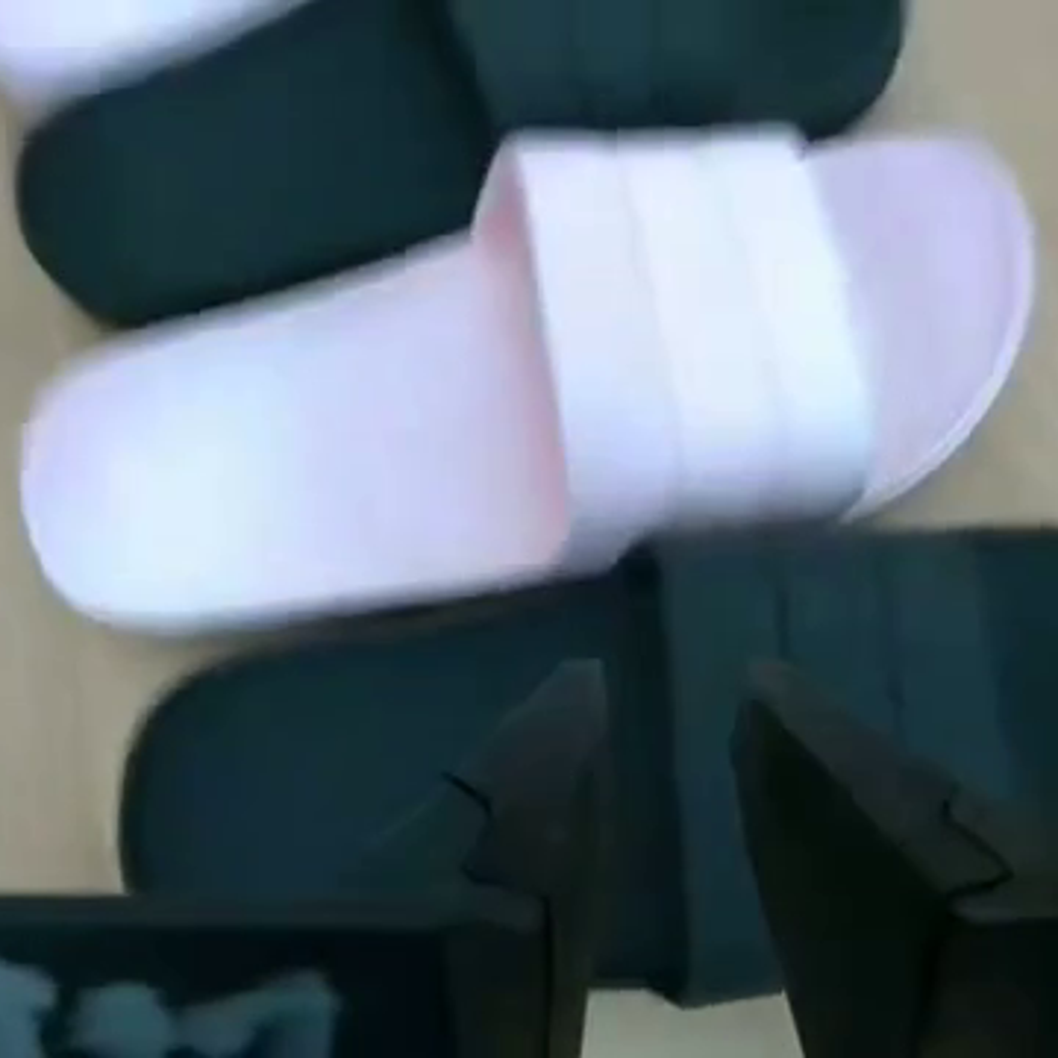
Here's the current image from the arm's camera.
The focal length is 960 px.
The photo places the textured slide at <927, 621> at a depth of 189 millimeters.
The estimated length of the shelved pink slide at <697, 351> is 251 millimeters.
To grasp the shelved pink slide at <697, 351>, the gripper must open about 96 millimeters.
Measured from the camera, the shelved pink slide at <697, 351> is 205 millimeters away.
